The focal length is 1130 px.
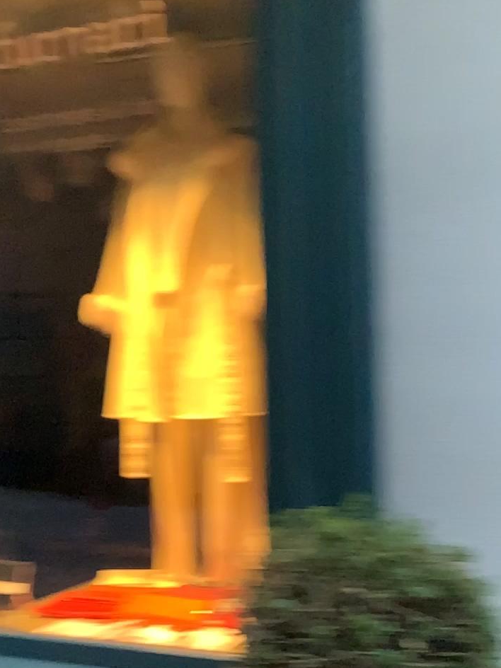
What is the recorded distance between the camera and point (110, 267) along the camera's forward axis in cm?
331

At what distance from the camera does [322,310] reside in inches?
94.9

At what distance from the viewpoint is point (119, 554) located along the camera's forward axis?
3096 mm

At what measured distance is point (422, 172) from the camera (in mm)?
2321

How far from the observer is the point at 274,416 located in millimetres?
2395

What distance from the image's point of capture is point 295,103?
2.39 meters

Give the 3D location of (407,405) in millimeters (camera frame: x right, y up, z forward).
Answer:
(317, -147, 2331)

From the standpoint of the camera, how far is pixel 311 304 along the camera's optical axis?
2.41 m

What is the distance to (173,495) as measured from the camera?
311 centimetres

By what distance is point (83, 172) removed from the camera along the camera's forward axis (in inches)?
132

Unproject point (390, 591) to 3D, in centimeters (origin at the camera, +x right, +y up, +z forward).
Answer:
(21, -39, 172)
